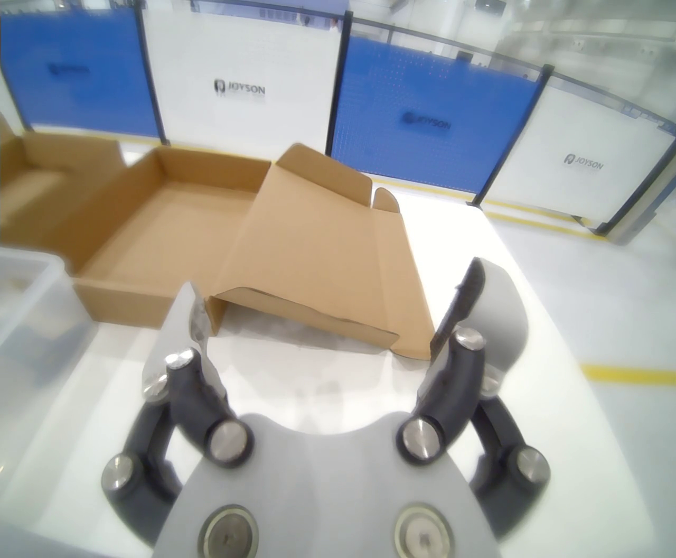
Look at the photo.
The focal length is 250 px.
Q: Which is farther out, pixel (215, 336) or pixel (435, 164)?
A: Pixel (435, 164).
Q: I'm trying to figure out if pixel (273, 245) or pixel (313, 102) is closer to the camera. Which?
A: Pixel (273, 245).
Q: depth from camera for pixel (438, 66)
A: 175 centimeters.
Q: quick q: pixel (327, 210) farther from cam than pixel (193, 39)? Reply YES or NO.
A: NO.
